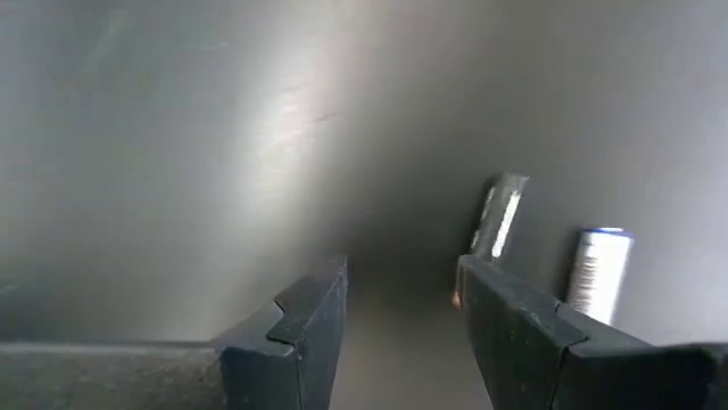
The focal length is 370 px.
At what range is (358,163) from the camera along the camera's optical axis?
12.5cm

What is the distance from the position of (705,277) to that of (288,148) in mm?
147

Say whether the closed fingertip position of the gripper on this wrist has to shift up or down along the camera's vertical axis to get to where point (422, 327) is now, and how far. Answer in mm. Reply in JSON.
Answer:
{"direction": "down", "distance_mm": 22}

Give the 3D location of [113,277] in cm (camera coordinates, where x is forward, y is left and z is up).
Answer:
(12.9, 9.0, -2.5)

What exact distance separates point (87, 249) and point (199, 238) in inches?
1.62

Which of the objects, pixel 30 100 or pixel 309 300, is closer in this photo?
pixel 309 300

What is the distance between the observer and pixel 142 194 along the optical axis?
0.128 metres

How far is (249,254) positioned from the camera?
0.418ft

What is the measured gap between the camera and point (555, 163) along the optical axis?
0.123 meters

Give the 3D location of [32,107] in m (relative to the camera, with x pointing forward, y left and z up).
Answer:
(0.127, 0.117, 0.035)

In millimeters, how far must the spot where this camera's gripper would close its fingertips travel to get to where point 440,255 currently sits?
22

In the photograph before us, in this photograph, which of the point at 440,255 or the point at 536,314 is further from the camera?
the point at 440,255

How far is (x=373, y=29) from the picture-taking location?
0.122 m

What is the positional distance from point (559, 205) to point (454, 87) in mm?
53

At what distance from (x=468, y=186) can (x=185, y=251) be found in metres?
0.100

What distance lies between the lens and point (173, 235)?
12.8cm

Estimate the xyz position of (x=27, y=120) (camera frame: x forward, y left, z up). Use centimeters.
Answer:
(12.8, 11.9, 3.1)

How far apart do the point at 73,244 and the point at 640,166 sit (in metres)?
0.198

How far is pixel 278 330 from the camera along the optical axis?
0.202 feet

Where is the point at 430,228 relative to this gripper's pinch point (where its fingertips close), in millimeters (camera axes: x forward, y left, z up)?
(15, -11, 12)

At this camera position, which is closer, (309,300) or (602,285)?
(309,300)

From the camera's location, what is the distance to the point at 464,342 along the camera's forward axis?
126 mm

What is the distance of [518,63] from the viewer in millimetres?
121

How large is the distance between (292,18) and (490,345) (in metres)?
0.115

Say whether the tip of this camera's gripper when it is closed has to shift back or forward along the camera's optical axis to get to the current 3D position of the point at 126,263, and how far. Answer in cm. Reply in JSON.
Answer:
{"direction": "forward", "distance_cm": 1.9}
